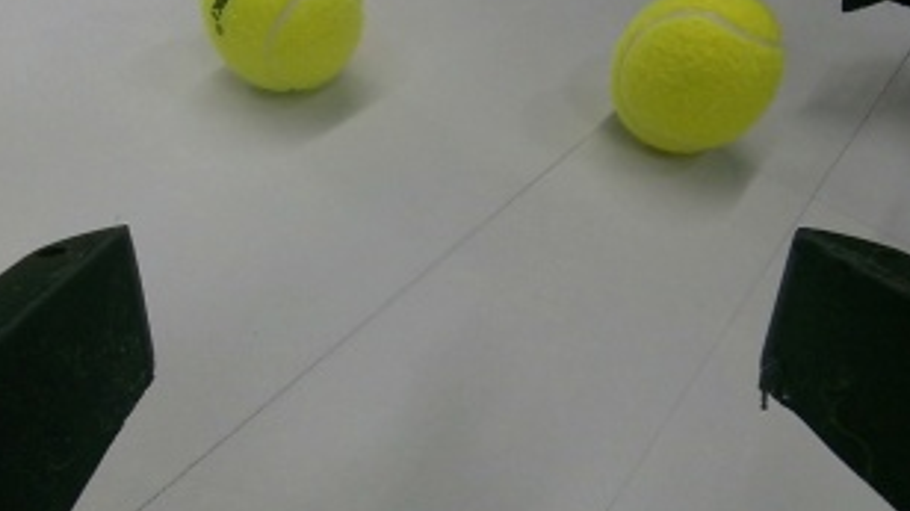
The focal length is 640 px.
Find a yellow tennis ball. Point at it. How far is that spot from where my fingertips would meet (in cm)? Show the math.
Where the fingertips would meet: at (444, 279), depth: about 10.8 cm
Yellow tennis ball: at (701, 60), depth: about 24.0 cm
Ahead = object depth - fingertip depth = 24.0 - 10.8 = 13.2 cm
Right of the fingertips: about 10.3 cm
Down from the fingertips: about -8.8 cm
Straight-line distance = sqrt(ahead^2 + right^2 + down^2) = sqrt(13.2^2 + 10.3^2 + (-8.8)^2) = 18.9 cm
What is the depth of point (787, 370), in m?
0.084
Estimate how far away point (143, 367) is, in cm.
9.0
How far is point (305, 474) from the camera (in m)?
0.173
